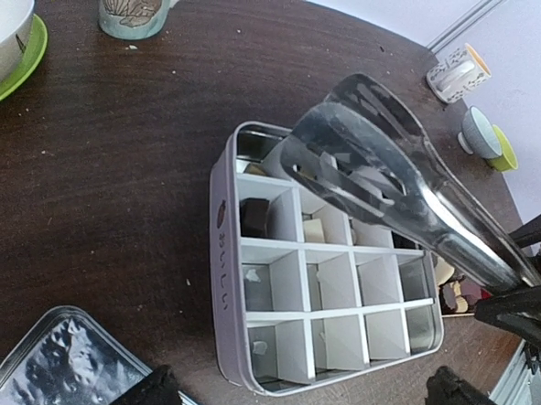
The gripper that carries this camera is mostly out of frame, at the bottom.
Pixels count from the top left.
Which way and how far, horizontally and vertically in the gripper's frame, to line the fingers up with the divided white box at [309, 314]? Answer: 4 millimetres right / 40 millimetres down.
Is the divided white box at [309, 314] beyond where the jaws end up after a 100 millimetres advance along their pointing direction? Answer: No.
